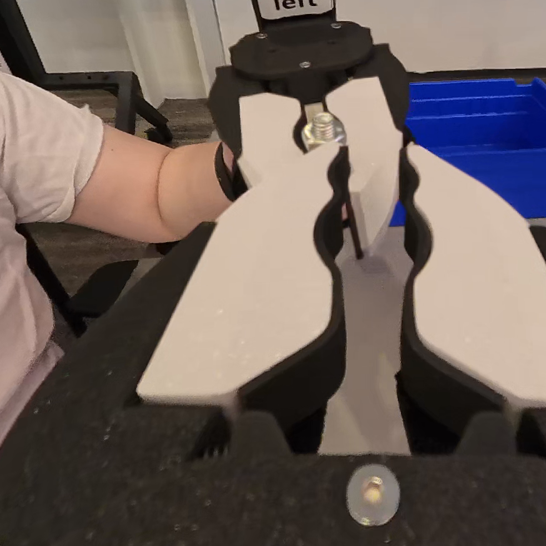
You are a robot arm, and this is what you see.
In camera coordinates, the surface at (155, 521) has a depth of 0.056 meters.
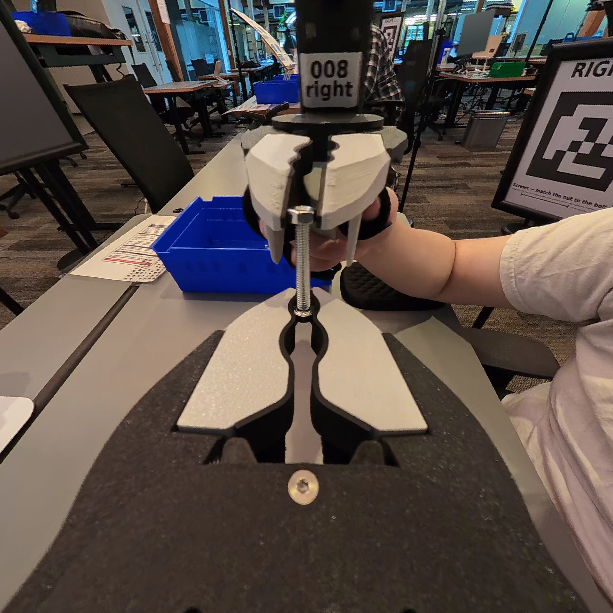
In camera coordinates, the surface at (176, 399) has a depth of 0.070 meters.
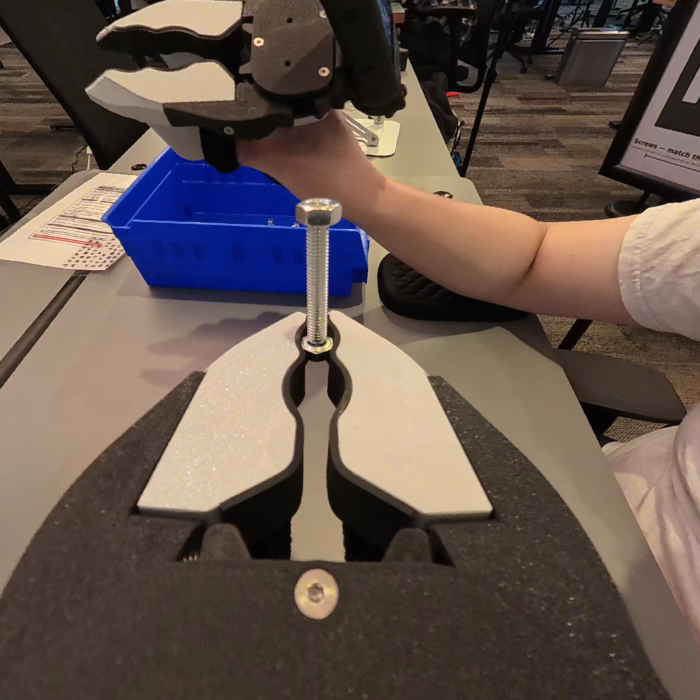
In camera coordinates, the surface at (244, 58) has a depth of 0.221 meters.
